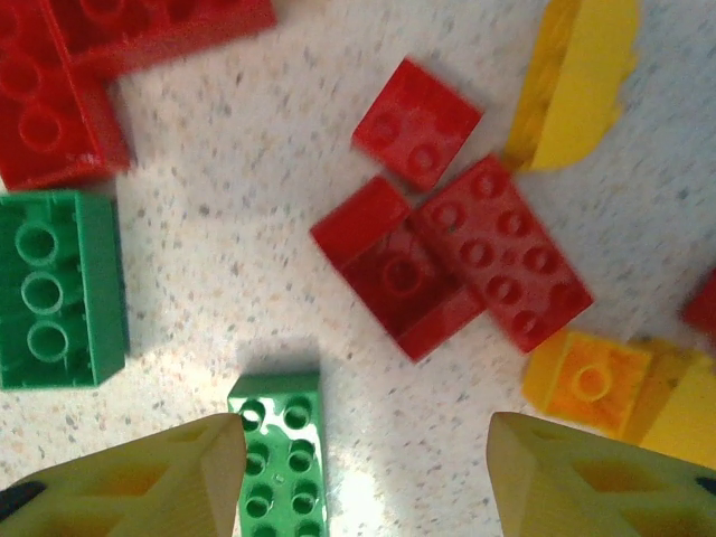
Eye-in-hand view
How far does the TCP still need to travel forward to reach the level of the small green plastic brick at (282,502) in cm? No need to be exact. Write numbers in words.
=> Four centimetres
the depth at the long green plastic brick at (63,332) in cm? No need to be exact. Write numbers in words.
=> Fourteen centimetres
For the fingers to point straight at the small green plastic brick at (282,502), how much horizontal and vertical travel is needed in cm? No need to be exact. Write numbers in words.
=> Left three centimetres and down seven centimetres
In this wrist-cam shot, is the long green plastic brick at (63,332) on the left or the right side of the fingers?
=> Left
